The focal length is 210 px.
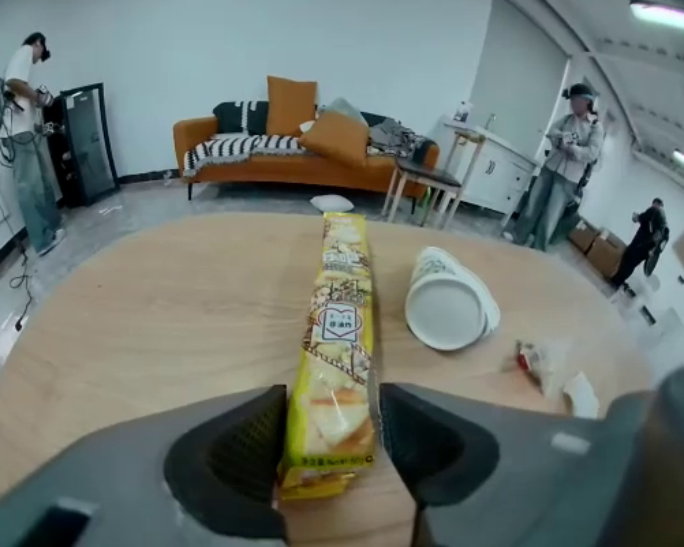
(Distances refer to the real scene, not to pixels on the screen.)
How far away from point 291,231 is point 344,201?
120.9 centimetres

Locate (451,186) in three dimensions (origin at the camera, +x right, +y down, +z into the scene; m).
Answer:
(0.546, -0.438, 0.931)

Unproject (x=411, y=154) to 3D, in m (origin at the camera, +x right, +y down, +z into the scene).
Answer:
(0.514, -0.871, 1.369)

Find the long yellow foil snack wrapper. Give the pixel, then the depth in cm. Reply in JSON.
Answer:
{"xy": [343, 311], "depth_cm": 10.8}

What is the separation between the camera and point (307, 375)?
0.089m

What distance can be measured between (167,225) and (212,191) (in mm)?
1500

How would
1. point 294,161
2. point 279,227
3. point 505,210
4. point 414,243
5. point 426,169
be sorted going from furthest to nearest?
point 505,210 > point 294,161 > point 426,169 > point 414,243 > point 279,227

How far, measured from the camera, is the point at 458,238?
303 millimetres

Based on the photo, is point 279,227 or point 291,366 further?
point 279,227

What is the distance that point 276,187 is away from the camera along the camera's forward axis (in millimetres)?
1532

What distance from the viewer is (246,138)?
1.154 m

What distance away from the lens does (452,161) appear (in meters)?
1.547

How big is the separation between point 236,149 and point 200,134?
0.378 metres

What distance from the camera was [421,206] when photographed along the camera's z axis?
173.9cm

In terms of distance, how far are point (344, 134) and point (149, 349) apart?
4.539 ft

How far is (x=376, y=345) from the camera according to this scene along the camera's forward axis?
0.138 m

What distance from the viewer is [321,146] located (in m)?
1.061

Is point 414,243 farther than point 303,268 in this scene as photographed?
Yes
